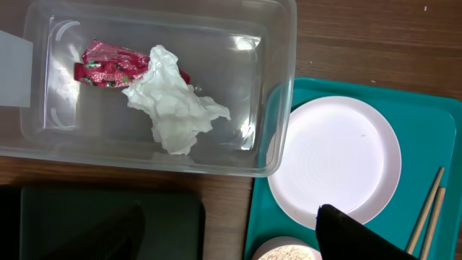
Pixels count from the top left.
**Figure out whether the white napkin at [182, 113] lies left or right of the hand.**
Left

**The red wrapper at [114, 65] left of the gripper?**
Yes

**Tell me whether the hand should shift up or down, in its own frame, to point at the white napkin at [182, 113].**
Down

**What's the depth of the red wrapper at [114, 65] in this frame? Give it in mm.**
About 275 millimeters

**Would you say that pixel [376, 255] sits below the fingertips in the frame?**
Yes

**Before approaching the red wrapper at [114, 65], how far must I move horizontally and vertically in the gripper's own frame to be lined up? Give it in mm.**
Left: 138 millimeters, up: 20 millimeters

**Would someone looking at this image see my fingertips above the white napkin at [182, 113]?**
No

